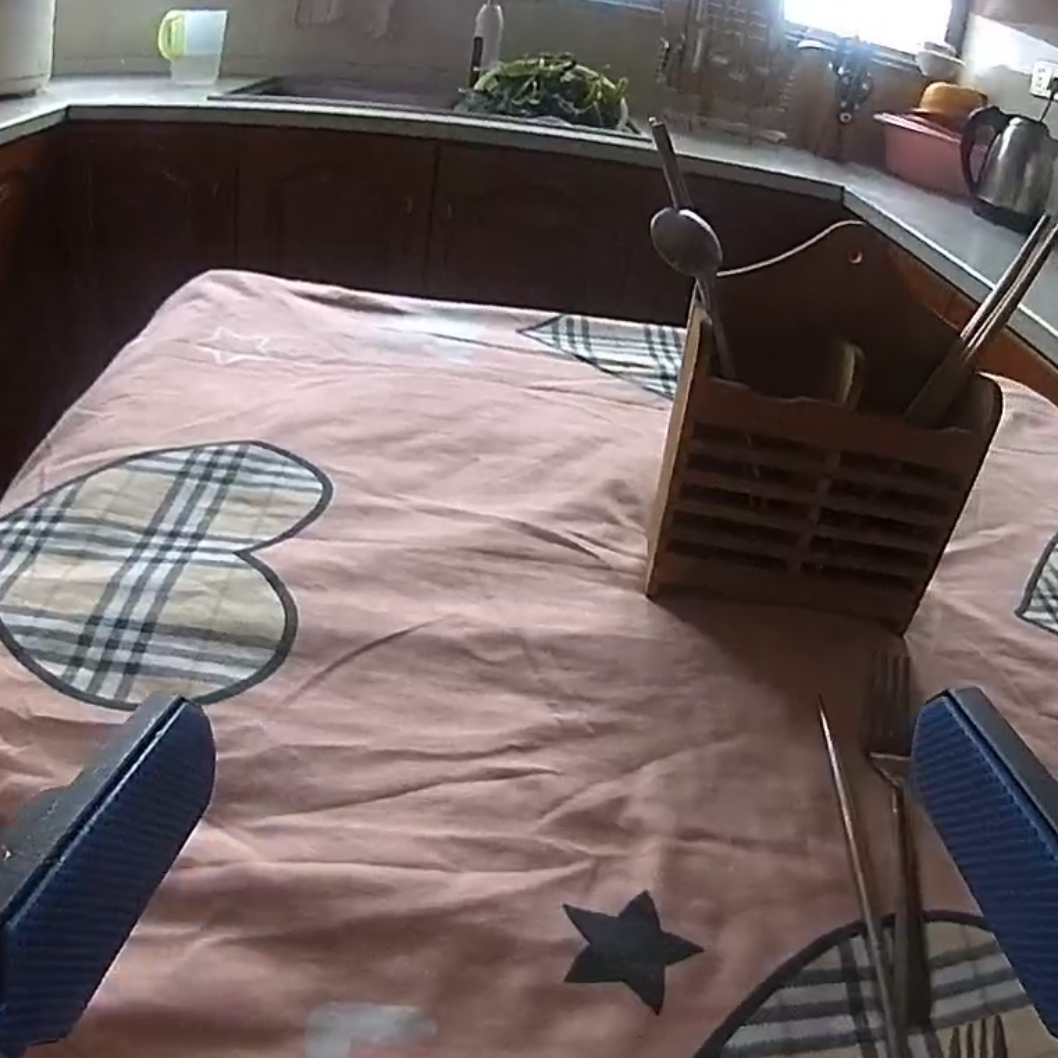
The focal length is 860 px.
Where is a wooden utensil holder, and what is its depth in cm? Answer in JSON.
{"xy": [808, 499], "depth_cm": 38.1}
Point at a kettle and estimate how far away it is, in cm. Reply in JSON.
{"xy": [1010, 155], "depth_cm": 140.6}
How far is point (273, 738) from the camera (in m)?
0.290
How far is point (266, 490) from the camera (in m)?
0.432
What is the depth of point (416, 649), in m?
0.346
